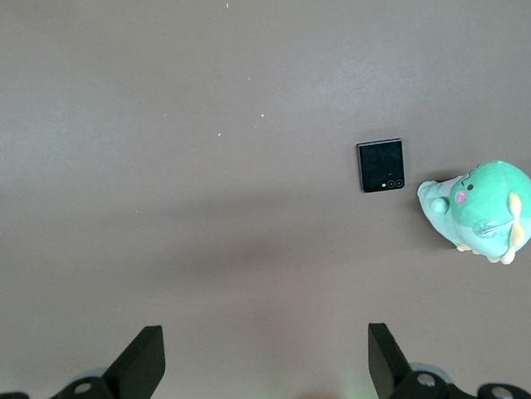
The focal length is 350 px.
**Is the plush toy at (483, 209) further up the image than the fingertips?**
Yes.

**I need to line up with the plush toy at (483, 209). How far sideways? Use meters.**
0.253 meters to the right.

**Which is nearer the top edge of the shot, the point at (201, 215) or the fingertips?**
The point at (201, 215) is closer to the top edge than the fingertips.

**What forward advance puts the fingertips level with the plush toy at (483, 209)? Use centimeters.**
Roughly 26.3 centimeters ahead of the tips.

